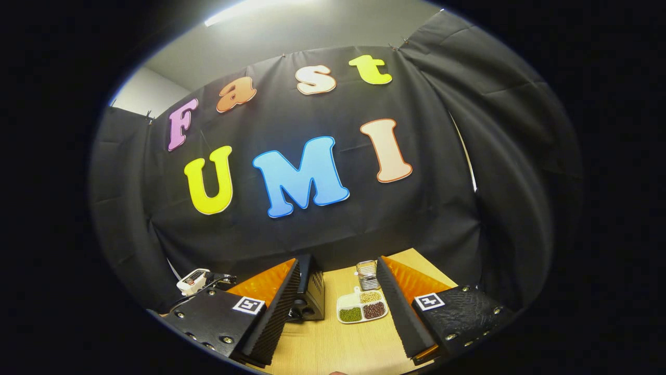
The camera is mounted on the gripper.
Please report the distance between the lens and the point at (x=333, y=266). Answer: 673 millimetres
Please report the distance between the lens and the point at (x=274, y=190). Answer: 642 millimetres
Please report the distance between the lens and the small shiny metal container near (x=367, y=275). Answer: 505 millimetres
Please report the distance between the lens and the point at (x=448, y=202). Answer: 660 millimetres
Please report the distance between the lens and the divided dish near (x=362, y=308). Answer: 392 millimetres
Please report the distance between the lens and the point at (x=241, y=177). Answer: 633 millimetres
